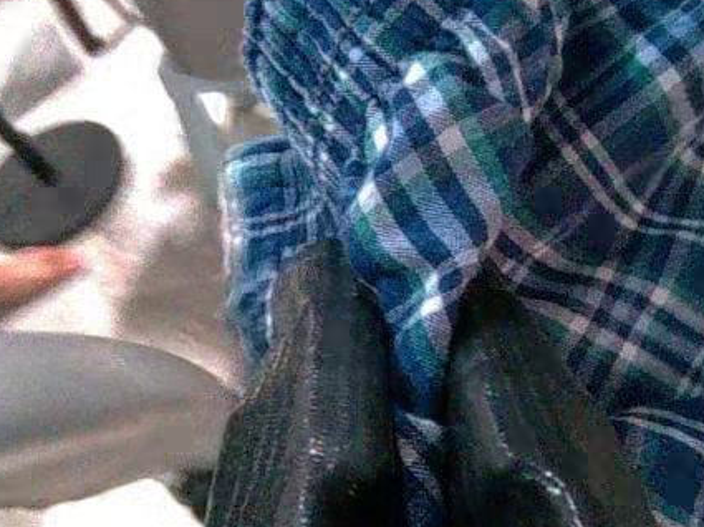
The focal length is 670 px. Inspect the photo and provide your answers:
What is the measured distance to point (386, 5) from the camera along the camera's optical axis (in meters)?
0.09

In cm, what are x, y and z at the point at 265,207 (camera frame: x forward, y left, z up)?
(12.0, 1.5, 1.0)

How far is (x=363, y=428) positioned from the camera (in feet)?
0.19

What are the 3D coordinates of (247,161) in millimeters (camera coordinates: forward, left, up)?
(125, 19, 19)

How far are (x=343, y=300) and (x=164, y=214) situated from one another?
3.916ft

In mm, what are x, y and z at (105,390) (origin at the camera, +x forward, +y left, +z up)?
(425, 156, -80)

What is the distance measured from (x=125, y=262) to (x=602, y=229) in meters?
1.16

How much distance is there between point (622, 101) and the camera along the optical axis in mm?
96

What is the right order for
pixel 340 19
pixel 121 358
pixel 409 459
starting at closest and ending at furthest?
pixel 409 459 → pixel 340 19 → pixel 121 358

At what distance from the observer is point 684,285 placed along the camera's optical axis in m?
0.10

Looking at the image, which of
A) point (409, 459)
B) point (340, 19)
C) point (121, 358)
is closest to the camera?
point (409, 459)

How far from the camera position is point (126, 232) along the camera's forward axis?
1207mm

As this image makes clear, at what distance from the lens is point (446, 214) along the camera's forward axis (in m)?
0.07

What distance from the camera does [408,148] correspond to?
0.235 ft

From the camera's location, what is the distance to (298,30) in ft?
0.30

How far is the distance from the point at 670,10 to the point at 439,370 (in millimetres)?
64

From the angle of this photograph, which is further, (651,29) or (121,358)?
(121,358)

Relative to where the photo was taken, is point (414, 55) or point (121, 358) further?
point (121, 358)

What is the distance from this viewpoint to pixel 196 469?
0.53 metres

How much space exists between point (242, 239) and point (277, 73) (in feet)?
0.12

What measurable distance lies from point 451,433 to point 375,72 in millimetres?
47

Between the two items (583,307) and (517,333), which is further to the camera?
(583,307)

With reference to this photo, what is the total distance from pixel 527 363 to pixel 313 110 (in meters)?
0.05
